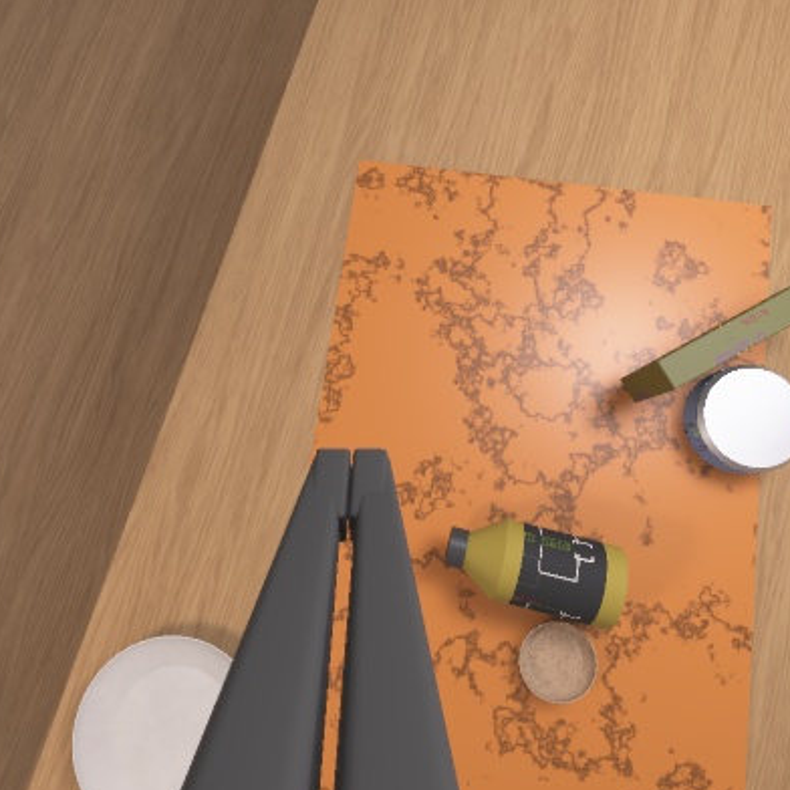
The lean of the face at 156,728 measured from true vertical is 90°.
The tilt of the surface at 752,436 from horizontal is 0°.
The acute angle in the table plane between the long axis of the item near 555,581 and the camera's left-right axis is 14°.
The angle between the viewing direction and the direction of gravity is 8°.
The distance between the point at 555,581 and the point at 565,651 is 8.7 centimeters.
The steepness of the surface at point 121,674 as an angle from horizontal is 27°.
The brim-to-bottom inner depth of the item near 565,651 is 1.2 centimeters.
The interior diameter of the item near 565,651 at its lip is 5.7 centimeters.
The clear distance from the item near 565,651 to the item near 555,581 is 0.9 centimeters.
